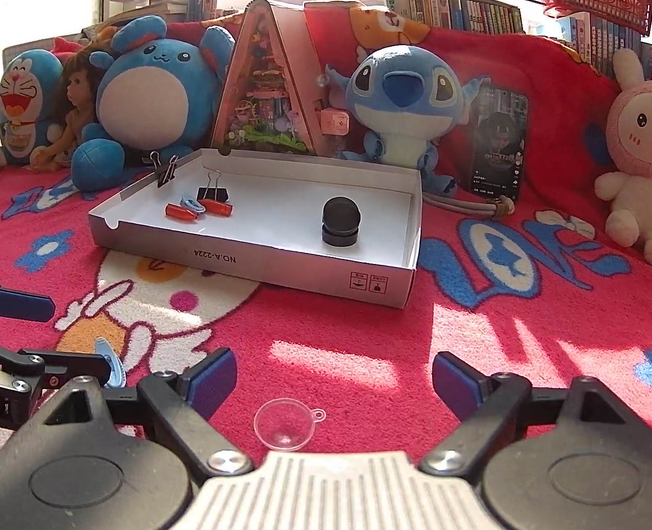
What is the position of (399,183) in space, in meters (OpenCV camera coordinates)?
(0.089, -0.099, 0.446)

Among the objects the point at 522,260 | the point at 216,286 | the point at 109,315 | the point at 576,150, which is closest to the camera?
the point at 109,315

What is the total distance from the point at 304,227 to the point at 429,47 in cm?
34.4

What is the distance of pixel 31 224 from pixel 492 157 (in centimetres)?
61.6

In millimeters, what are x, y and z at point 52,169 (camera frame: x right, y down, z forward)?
(-491, -168, 523)

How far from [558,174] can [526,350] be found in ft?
1.156

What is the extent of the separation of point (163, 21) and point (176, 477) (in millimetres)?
605

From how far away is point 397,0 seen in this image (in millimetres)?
483

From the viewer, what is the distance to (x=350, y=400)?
0.668ft

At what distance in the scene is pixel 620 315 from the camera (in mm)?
259

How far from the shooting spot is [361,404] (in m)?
0.201

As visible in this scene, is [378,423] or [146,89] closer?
[378,423]

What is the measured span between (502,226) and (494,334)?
0.196m

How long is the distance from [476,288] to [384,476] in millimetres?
266

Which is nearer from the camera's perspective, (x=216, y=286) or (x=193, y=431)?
(x=193, y=431)

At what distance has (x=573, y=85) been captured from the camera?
1.318ft

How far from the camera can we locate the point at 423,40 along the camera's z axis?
0.467m

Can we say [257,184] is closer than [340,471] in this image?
No

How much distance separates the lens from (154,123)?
0.466 meters

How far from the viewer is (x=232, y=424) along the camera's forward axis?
0.186m

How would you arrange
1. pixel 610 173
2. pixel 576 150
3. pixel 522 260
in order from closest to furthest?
pixel 522 260
pixel 610 173
pixel 576 150

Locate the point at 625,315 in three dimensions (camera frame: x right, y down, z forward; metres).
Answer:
(0.272, 0.047, 0.259)

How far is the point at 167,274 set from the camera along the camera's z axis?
0.292 metres
